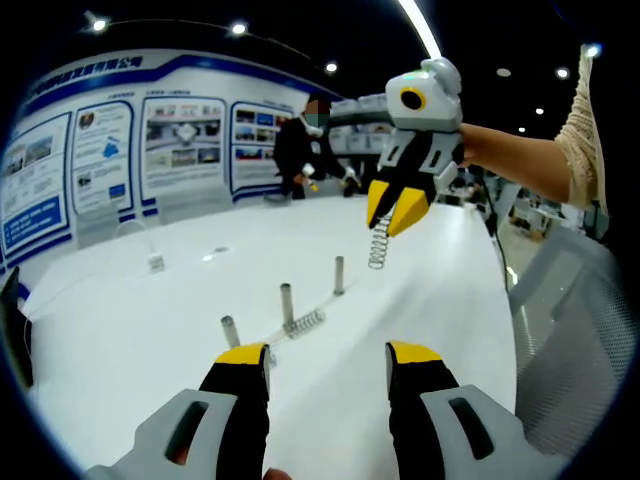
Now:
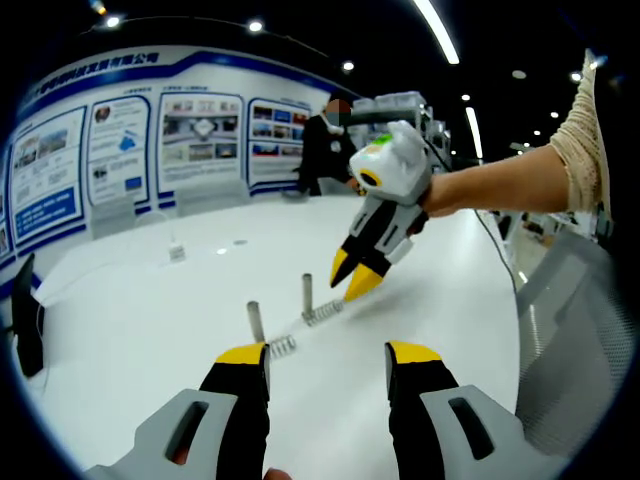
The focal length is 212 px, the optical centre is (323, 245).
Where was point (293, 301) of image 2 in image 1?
[275, 311]
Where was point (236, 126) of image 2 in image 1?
[219, 130]
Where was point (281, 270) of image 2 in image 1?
[262, 278]
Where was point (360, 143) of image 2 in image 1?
[342, 145]
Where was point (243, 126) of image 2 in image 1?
[226, 130]
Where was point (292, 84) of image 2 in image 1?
[274, 86]
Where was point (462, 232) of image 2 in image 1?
[449, 231]
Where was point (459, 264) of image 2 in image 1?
[448, 264]
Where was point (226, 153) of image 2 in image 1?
[209, 158]
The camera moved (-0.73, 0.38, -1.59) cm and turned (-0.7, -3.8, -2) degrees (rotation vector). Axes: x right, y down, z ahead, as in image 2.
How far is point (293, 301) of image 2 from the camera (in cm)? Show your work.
Match in image 1: (275, 311)
Lens distortion: small
Without the rotation = (275, 311) rotated by (0.7, 3.8, 2) degrees = (288, 306)
Disparity in x = 288 - 293 = -5 px, too small to triangulate
Estimated depth: about 28.5 cm
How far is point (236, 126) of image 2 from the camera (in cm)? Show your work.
Match in image 1: (219, 130)
Lens distortion: too large to triangulate
Estimated depth: about 189.2 cm
